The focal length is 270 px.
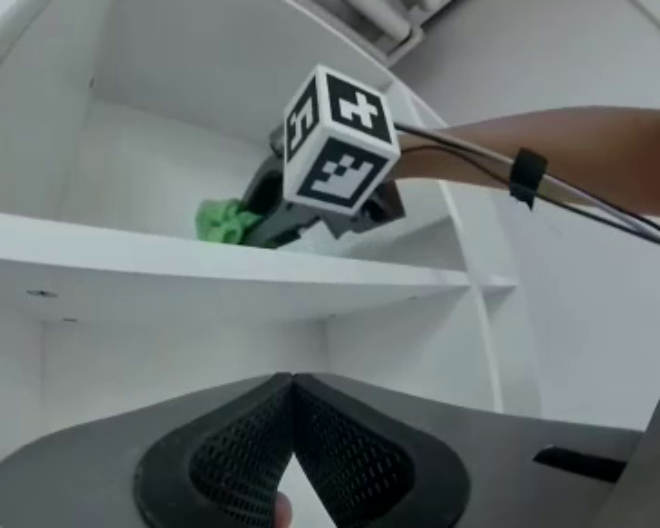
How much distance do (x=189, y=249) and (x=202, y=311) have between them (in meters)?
0.109

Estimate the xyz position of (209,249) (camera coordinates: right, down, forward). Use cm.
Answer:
(-4.7, -0.5, 10.0)

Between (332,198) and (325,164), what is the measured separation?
3.4 cm

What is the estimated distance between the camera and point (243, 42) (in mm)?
266

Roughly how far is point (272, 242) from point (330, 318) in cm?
21.2

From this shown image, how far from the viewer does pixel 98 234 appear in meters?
0.071

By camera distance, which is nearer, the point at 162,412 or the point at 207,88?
the point at 162,412

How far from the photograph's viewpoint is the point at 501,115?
810 mm

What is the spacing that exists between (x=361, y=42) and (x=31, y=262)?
1.163 metres

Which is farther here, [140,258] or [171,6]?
[171,6]

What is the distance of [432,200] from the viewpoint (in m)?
0.335

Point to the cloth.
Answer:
[222,216]

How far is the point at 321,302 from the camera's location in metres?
0.221

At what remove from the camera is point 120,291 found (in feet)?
0.330

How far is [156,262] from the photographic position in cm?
8.4

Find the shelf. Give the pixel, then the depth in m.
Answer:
[133, 264], 0.078 m

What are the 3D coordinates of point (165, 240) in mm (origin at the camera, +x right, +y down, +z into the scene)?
(-59, -8, 88)

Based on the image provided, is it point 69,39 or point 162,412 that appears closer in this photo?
point 162,412

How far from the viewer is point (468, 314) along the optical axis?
296mm
